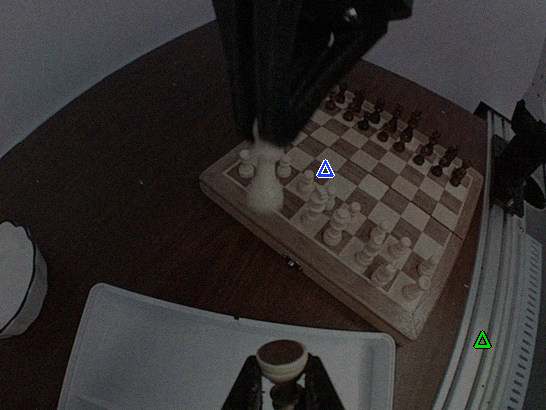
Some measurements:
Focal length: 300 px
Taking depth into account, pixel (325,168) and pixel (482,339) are 10.9 inches apart.
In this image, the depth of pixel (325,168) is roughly 13.6 inches.
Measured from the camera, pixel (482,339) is 10.0 inches away.
